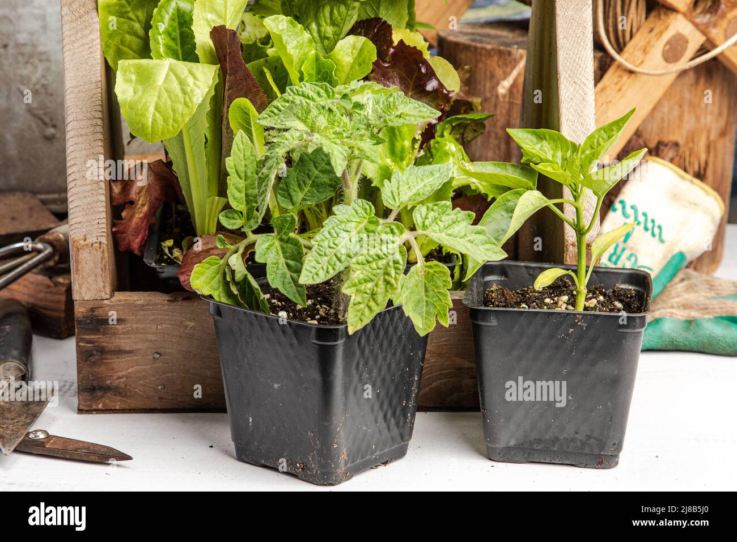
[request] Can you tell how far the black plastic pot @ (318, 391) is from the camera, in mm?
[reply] 608 mm.
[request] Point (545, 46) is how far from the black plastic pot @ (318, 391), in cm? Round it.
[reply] 28 cm.
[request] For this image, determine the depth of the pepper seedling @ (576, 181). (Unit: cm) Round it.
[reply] 63 cm.
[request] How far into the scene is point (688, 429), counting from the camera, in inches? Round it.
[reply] 28 in.
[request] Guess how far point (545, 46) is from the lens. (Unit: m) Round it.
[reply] 0.75 m.
